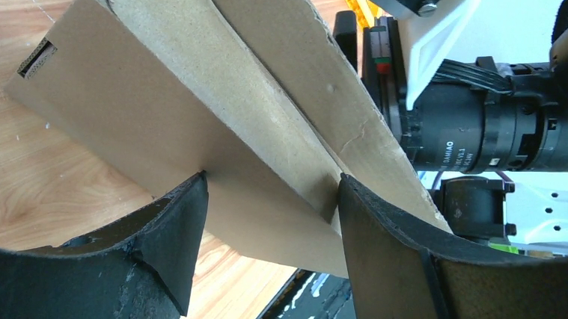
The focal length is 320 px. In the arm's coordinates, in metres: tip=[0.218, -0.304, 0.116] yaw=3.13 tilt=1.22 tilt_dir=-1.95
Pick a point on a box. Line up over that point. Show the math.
Box: pixel (188, 72)
Where the gripper would land: (161, 185)
Gap right in the picture ≈ -0.059 m, ignoring height (the point only appears right of the landing spot because of the viewpoint)
Gap up in the picture ≈ 0.028 m
Picture right, in the arm's axes = (cos(yaw), sin(yaw)) = (cos(3.13), sin(3.13)) = (-1.000, 0.012)
Picture up, in the arm's axes = (-sin(yaw), cos(yaw)) = (-0.012, -1.000)
Move = gap right · picture right + gap up · picture up = -0.059 · (-1.000, 0.012) + 0.028 · (-0.012, -1.000) = (0.059, -0.029) m
New position = tip + move = (0.218, -0.304) + (0.059, -0.029) = (0.277, -0.333) m
Length of the move = √(0.059² + (-0.029)²) = 0.066 m
Lined up to begin with (within 0.02 m)? 0.066 ≥ 0.02, so no
